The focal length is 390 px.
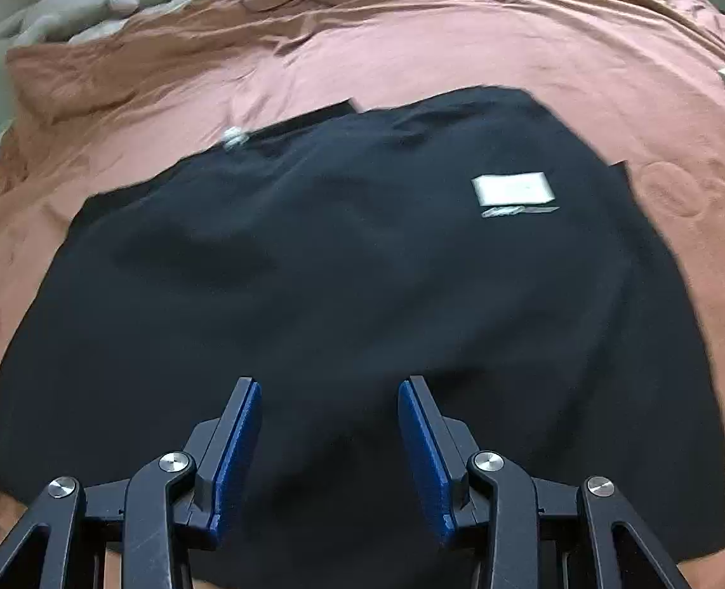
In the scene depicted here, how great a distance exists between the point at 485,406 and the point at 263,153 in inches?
9.70

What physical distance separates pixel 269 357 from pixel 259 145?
18.5 cm

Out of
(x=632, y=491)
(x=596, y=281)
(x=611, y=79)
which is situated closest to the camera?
(x=632, y=491)

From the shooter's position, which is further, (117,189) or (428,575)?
(117,189)

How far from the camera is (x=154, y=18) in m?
0.632

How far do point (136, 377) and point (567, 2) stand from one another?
0.667m

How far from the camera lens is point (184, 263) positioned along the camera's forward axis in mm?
256

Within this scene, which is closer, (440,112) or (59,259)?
(440,112)

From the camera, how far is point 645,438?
142mm

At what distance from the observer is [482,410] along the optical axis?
16.9cm

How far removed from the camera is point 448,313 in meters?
0.196

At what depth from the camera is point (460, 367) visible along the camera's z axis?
0.598 feet

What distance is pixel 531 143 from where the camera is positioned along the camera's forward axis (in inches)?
8.96

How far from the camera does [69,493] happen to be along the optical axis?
0.185 feet

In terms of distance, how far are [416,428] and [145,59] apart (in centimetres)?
83.9

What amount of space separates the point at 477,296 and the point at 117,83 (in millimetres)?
819

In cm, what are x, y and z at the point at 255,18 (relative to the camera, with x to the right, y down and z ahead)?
(-18.4, -50.6, 56.7)

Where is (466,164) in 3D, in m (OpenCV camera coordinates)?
(0.065, -0.079, 0.226)

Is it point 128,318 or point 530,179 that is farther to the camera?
point 128,318

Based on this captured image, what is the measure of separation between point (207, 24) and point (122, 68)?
0.687ft

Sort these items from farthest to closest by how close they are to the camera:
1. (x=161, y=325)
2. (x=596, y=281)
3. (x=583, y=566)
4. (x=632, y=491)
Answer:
1. (x=161, y=325)
2. (x=596, y=281)
3. (x=632, y=491)
4. (x=583, y=566)

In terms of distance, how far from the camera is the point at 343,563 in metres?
0.145

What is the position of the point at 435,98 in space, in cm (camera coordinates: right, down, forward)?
(6.0, -15.3, 27.7)
